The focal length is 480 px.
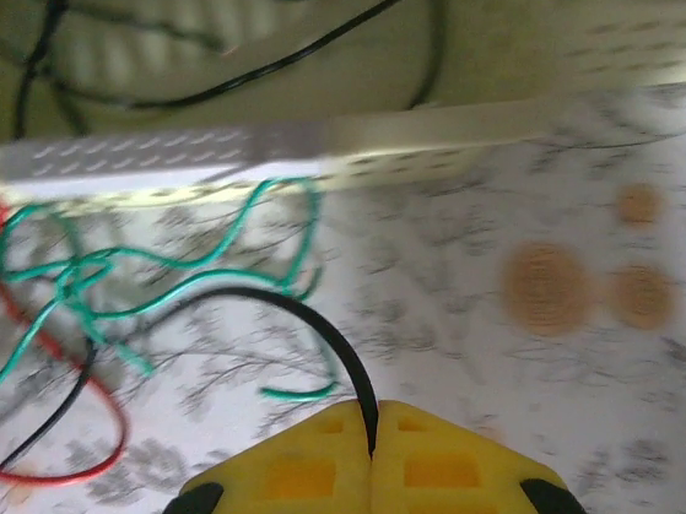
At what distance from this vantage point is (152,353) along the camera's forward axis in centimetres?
19.2

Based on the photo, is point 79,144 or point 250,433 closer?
point 79,144

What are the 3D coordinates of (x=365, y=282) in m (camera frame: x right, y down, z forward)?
(0.009, 0.010, 0.195)

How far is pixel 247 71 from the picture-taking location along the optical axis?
0.205 meters

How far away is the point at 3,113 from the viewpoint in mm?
201

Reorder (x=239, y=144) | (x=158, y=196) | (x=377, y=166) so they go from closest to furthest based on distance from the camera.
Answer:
1. (x=239, y=144)
2. (x=377, y=166)
3. (x=158, y=196)

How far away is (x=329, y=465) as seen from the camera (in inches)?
2.79

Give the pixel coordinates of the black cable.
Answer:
(279, 301)

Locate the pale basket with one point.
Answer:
(152, 158)

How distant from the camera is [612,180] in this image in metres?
0.199

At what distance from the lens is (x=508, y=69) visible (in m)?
0.137

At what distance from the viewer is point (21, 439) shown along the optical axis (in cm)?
18.9

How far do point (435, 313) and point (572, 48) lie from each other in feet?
0.354

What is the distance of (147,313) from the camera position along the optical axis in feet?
0.638

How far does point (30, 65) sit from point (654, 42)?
243 millimetres

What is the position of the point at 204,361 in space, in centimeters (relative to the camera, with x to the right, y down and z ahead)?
(-5.4, 4.1, 19.1)

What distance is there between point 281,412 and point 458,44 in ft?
0.531

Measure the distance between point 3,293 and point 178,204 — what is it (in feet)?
0.254
